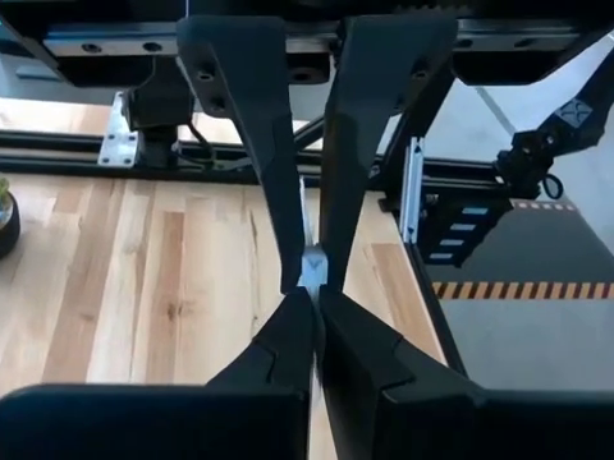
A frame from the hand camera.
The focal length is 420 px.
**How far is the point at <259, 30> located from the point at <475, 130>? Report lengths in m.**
2.40m

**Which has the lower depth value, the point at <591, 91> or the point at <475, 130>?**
the point at <591, 91>

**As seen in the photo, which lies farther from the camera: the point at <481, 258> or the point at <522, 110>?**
the point at <522, 110>

